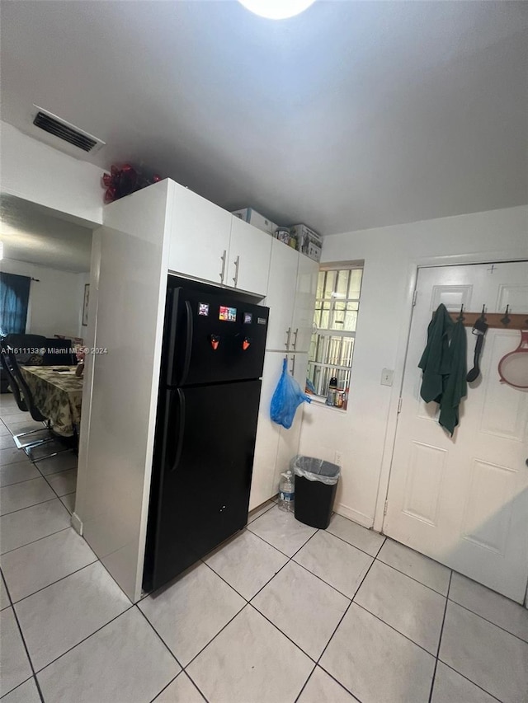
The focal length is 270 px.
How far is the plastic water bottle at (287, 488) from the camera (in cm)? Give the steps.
Edges: (287, 470), (287, 511)
Actual size ≈ 35.2 cm
Apparent size = 511 - 470 = 41 px
Depth = focal length × actual size / apparent size = 270 × 35.2 / 41 = 231.8 cm
